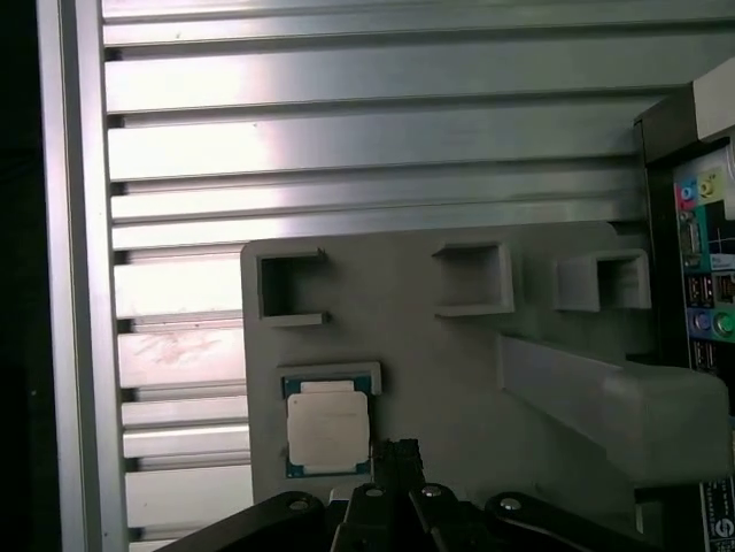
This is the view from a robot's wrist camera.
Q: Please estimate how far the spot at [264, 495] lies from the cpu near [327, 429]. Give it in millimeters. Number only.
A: 56
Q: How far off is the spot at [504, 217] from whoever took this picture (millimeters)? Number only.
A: 268
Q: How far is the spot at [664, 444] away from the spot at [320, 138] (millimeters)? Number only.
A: 221
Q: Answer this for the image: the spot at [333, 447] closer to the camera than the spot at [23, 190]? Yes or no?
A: yes
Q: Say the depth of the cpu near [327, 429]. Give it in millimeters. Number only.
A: 241
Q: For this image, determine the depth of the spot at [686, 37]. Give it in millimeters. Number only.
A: 273
